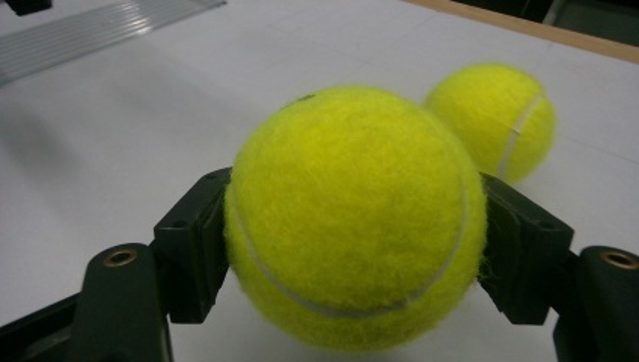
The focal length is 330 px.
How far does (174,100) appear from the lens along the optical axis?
24.4 cm

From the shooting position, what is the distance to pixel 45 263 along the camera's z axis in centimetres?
15.5

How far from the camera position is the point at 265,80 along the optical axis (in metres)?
0.26

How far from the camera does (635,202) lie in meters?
0.18

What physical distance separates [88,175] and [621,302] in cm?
23.3

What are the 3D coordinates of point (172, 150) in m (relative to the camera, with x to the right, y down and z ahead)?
(-0.093, -0.020, 0.208)

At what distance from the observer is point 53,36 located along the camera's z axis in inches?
12.10

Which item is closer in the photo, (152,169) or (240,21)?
(152,169)

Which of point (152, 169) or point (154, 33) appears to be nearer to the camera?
point (152, 169)

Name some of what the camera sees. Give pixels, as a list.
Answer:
- ball (354, 219)

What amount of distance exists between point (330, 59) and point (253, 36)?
0.278 ft

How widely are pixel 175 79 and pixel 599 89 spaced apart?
34.0 cm

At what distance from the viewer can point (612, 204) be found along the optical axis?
0.18 m

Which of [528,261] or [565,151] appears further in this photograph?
[565,151]

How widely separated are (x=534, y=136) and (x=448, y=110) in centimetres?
3.9

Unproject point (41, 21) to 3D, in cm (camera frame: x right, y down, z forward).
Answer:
(-27.8, -16.1, 32.6)

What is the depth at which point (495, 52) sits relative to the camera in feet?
0.99

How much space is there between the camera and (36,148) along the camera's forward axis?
0.678 ft
